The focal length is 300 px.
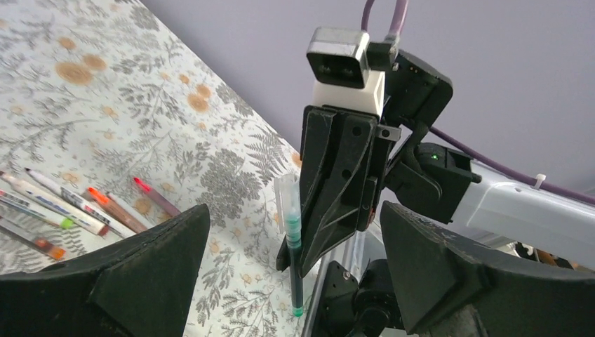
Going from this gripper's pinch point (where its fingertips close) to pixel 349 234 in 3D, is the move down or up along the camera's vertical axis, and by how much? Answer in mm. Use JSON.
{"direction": "down", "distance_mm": 36}

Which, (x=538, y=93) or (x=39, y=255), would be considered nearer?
(x=39, y=255)

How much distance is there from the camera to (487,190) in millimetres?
285

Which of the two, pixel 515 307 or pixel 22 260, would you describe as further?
pixel 22 260

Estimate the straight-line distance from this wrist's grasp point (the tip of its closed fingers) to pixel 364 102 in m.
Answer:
0.117

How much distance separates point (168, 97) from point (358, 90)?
380 mm

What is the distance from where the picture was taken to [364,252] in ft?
2.095

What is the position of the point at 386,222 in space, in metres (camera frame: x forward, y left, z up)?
(0.140, -0.040, -0.024)

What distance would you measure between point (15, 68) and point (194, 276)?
0.406 meters

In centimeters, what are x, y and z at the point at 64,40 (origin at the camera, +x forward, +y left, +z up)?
(42.1, 33.0, 18.5)

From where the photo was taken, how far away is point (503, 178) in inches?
11.69

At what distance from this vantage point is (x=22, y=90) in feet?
1.138

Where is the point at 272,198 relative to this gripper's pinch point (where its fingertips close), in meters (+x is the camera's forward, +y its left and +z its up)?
(0.389, 0.045, -0.029)

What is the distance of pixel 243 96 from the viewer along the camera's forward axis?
0.647 meters

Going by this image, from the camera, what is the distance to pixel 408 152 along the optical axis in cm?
29.2

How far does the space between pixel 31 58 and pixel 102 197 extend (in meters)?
0.208

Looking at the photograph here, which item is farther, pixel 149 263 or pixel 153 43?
pixel 153 43

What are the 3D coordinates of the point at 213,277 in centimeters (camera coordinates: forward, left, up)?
(38.6, 11.0, -13.6)

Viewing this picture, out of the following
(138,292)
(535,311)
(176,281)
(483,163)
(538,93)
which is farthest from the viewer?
(538,93)

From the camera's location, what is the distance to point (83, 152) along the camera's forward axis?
35.8 cm

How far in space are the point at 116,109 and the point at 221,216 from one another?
0.210 meters

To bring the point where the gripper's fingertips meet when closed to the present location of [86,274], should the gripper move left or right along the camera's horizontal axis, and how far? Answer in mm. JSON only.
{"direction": "left", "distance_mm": 43}

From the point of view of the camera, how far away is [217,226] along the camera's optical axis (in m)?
0.431

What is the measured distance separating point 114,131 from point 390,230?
0.398m

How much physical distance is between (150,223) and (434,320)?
0.348 meters

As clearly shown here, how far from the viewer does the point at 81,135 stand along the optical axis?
0.365 meters

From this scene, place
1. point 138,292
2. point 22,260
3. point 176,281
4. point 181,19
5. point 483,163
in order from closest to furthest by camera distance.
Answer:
point 138,292, point 176,281, point 22,260, point 483,163, point 181,19
